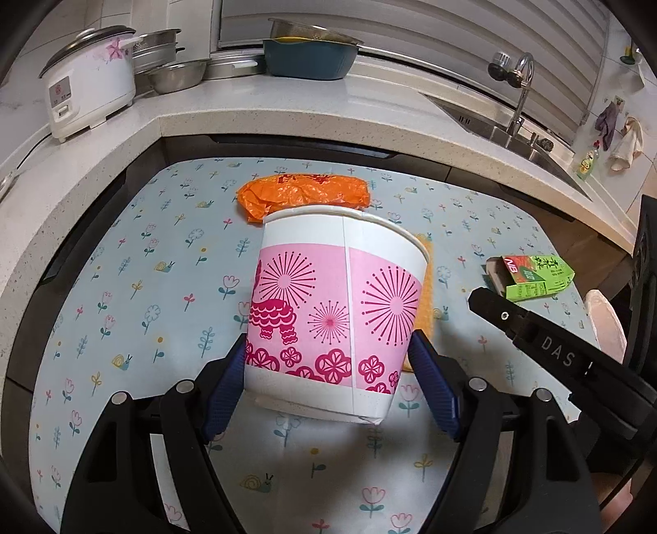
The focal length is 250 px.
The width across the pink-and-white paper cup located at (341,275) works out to 7.4 cm.
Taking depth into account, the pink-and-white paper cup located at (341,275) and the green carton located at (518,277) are 23.3 cm apart.
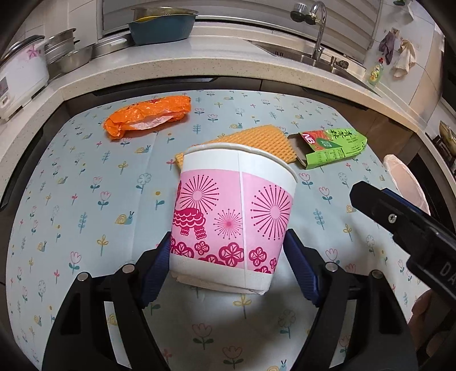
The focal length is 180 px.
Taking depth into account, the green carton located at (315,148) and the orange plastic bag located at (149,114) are 22.8 cm apart.
